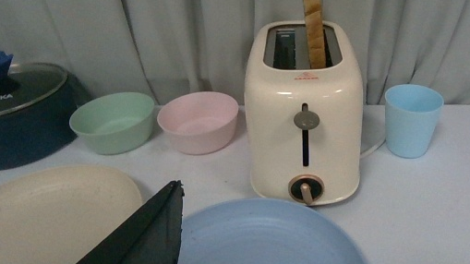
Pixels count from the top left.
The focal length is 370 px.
Can I get the width of the light blue cup located at [408, 133]?
Answer:
about 6.5 centimeters
Teleop here, how wide is the toaster located at [303, 110] so I can set the jaws?
Answer:
about 11.9 centimeters
What's the end-to-end length of the light blue cup located at [408, 133]?
Answer:
about 9.9 centimeters
So how far away from us is the blue plate located at [266, 258] in this picture?
Answer:
about 37.1 centimeters
nearer the camera? the light blue cup located at [408, 133] or the toaster located at [303, 110]
Answer:
the toaster
